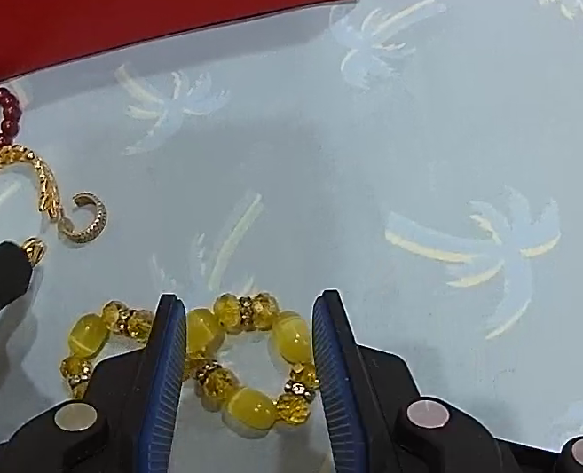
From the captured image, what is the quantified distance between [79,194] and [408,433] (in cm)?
14.8

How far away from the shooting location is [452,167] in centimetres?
16.2

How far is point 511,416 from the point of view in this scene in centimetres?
12.9

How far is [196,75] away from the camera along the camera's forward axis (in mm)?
199

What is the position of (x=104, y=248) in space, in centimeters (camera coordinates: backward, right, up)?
(-17.6, -6.2, -0.5)

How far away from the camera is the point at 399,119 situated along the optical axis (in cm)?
17.3

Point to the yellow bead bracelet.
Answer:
(236,362)

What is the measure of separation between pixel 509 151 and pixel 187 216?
10.4 centimetres

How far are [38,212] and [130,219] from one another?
4.1cm

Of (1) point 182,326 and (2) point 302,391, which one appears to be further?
(2) point 302,391

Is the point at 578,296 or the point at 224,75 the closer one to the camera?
the point at 578,296

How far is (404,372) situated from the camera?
0.09 m

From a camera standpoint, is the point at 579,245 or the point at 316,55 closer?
the point at 579,245

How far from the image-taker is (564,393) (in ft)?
0.42

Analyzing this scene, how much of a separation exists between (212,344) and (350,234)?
5.0 centimetres

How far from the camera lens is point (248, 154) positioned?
0.18 meters

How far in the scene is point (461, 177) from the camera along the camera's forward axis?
0.16 m

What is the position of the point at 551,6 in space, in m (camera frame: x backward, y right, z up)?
(-0.181, 0.102, 0.085)
